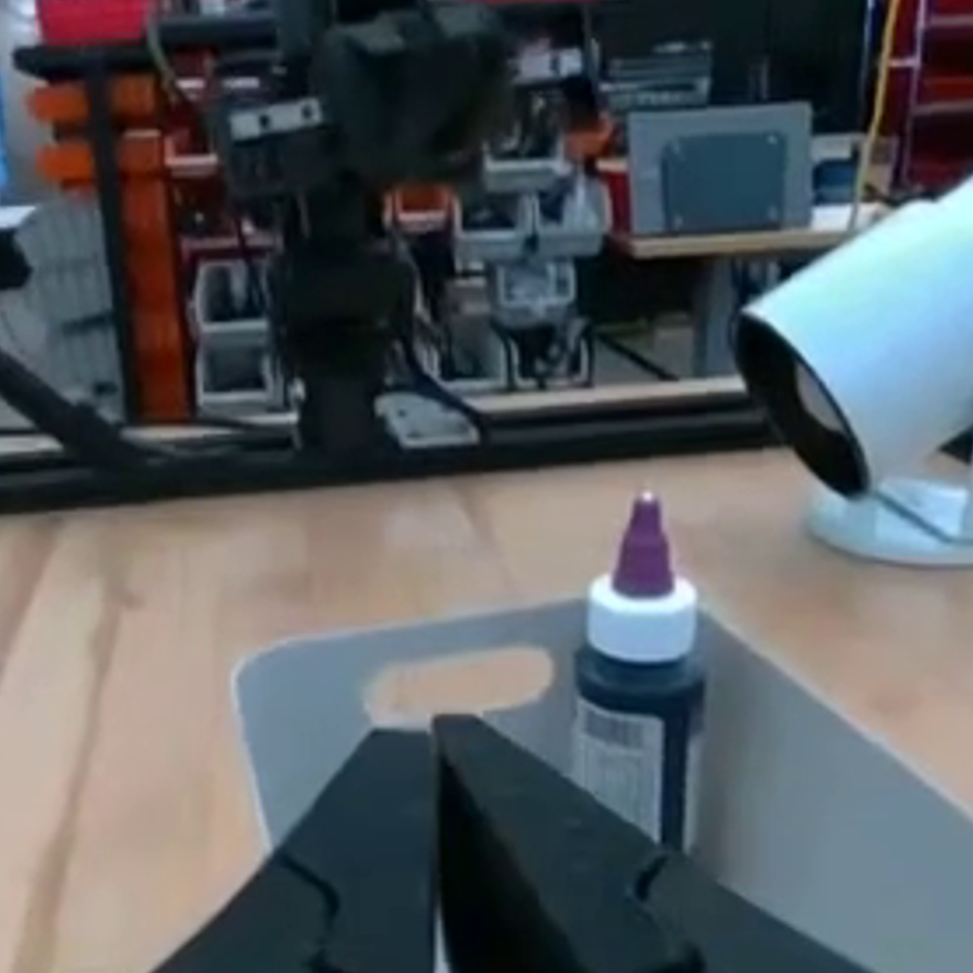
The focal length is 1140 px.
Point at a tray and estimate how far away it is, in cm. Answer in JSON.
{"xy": [841, 841], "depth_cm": 26.8}
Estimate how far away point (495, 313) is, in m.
2.213
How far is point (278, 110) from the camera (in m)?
0.489
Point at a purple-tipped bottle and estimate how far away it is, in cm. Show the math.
Location: (638, 726)
Edges: (575, 668), (701, 673)
Span in the image = sqrt((701 - 575)**2 + (673 - 668)**2) = 126 px
True span ~ 3.2 cm
Depth = focal length * true span / span in the image = 1140 * 3.2 / 126 = 29.0 cm
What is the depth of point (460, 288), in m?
2.245
